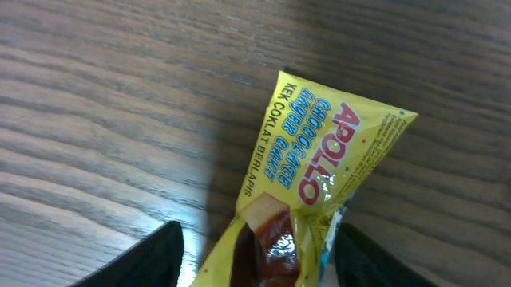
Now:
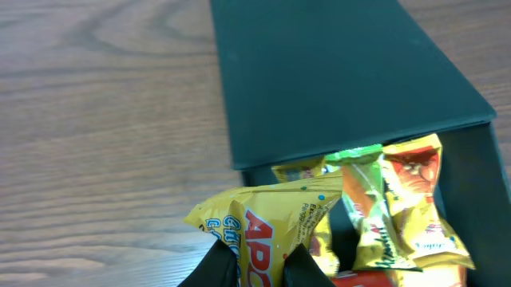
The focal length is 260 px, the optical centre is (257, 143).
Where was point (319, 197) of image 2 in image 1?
moved
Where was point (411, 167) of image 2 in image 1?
out of view
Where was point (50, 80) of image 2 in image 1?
out of view
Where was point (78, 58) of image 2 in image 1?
out of view
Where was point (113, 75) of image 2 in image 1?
out of view
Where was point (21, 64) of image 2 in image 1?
out of view
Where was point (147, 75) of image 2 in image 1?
out of view
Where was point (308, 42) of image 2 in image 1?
out of view
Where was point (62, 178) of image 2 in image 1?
[254, 64]
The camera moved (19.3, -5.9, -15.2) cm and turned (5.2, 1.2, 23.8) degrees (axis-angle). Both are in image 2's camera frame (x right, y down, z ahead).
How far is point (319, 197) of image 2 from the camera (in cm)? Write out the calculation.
Match in image 1: it moved, so can't triangulate
Depth by eye ~ 8.1 cm
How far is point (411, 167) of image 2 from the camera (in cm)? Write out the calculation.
Match in image 1: out of view, so can't triangulate
Depth by eye ~ 23.7 cm
